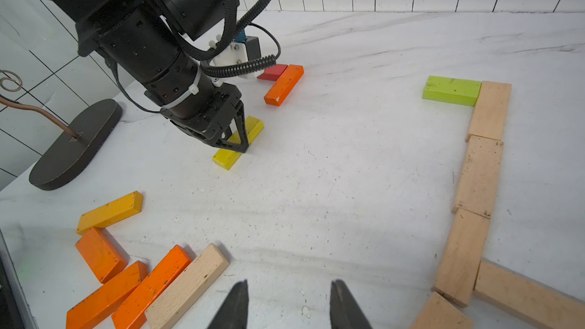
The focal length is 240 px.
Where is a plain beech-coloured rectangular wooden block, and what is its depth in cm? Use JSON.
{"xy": [553, 312], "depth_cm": 16.9}
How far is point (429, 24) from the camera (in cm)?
42.5
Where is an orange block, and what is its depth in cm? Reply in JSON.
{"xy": [128, 316], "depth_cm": 24.9}
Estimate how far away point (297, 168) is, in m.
0.32
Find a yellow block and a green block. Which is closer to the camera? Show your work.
Yellow block: pixel (125, 206), depth ≈ 34.0 cm
Green block: pixel (456, 91), depth ≈ 30.5 cm
Comparison: 30.5 < 34.0
Closer: green block
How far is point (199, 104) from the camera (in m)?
0.27
